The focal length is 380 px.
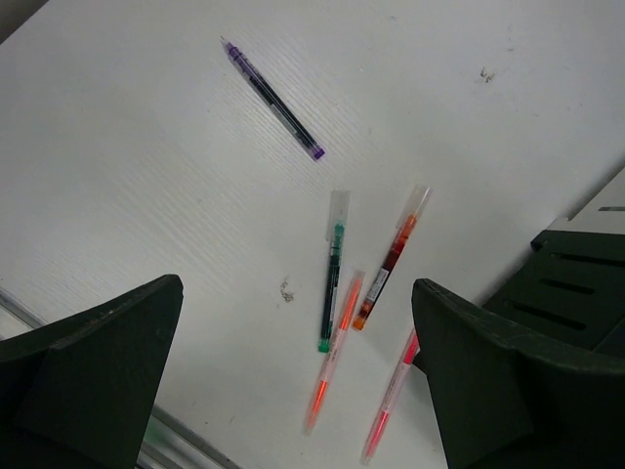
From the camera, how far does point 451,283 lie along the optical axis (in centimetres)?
36.0

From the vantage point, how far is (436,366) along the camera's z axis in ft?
0.40

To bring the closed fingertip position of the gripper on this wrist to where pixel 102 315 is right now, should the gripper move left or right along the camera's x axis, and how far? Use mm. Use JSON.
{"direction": "left", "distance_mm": 49}

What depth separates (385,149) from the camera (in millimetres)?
338

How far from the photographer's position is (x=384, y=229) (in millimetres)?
342

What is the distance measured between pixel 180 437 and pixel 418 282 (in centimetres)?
27.2

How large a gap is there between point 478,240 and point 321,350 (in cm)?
18.0

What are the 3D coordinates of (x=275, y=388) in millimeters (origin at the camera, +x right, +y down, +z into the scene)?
(-28, 129, 331)

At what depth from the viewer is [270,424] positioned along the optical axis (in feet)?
1.09

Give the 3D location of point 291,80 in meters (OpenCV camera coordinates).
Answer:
(-0.014, -0.133, 0.317)

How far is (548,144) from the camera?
37.2 centimetres

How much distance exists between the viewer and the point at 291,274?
1.074ft

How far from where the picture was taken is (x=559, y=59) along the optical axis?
0.37 meters

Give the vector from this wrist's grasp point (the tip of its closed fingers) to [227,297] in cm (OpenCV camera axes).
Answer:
(-6.2, 3.0, 16.8)

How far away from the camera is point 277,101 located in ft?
1.02

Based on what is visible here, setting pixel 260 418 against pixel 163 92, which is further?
pixel 260 418

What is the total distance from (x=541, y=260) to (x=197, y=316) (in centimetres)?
30.6

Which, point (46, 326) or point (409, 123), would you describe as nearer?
point (46, 326)

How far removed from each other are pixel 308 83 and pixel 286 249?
141mm

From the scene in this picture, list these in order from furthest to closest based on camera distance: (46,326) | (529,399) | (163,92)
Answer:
(163,92) > (46,326) > (529,399)

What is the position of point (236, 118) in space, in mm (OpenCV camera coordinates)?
(-58, -99, 310)

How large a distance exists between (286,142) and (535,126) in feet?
0.81

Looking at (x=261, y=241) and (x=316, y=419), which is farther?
(x=316, y=419)

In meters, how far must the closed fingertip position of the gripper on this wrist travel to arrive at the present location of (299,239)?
0.18

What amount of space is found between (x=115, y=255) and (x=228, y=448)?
0.618 ft

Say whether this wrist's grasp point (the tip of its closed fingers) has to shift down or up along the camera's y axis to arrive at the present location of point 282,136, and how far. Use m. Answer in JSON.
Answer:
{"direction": "up", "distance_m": 0.104}

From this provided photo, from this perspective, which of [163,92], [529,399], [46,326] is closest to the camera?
[529,399]
